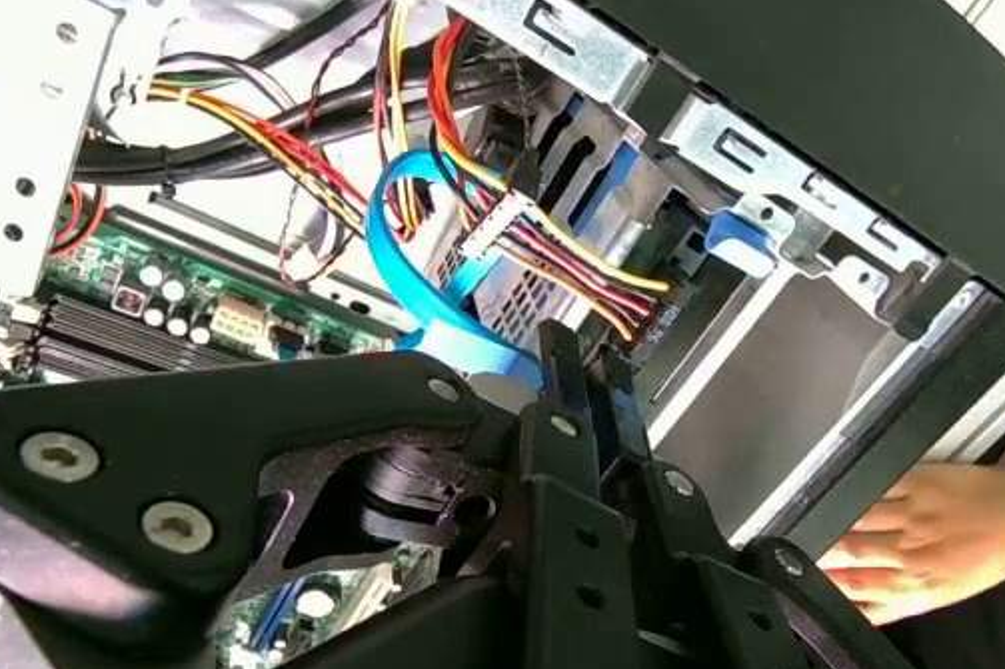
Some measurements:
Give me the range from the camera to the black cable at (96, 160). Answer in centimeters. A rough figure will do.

23 cm

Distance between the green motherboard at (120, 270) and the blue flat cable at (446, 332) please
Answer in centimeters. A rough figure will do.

21 cm

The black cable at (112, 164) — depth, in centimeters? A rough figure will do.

24 cm

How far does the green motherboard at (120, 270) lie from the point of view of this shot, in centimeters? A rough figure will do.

31 cm

